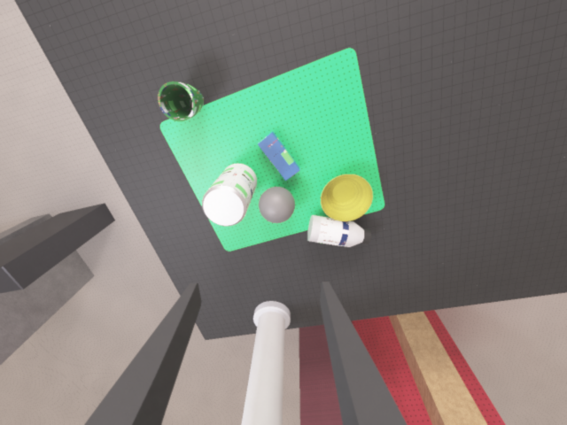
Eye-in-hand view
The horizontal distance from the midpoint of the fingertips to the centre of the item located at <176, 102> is 0.170 m.
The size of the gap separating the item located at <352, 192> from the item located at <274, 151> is 0.052 m.
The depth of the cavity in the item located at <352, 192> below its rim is 0.030 m.
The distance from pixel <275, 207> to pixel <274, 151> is 0.096 m.
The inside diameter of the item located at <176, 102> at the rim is 0.046 m.
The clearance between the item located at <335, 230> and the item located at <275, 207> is 0.039 m.
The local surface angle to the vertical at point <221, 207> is 90 deg.
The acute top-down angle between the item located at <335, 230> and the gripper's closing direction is 8 deg.
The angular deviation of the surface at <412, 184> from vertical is 90 deg.
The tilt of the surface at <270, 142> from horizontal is 1 deg.
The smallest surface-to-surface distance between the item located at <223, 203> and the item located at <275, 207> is 0.013 m.
